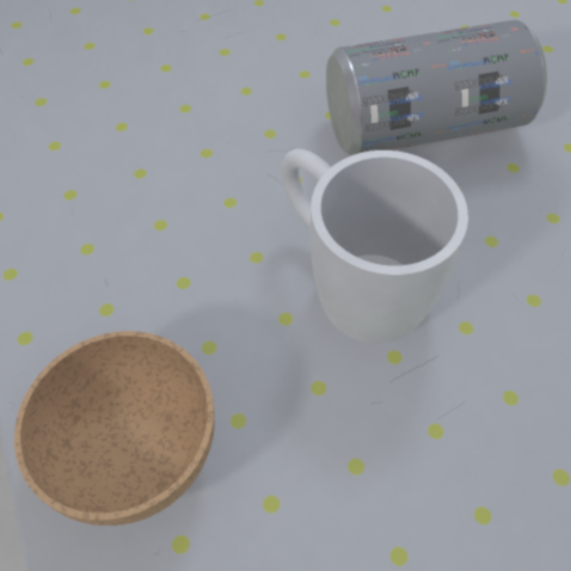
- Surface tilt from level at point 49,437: 61°
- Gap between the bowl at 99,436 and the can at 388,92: 16.4 cm
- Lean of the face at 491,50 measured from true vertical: 74°
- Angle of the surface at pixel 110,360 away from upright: 17°
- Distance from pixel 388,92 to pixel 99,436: 23.8 cm
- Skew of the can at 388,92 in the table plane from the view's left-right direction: 13°
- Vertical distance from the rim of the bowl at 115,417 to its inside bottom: 3.3 cm
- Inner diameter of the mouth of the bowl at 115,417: 7.9 cm
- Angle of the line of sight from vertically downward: 32°
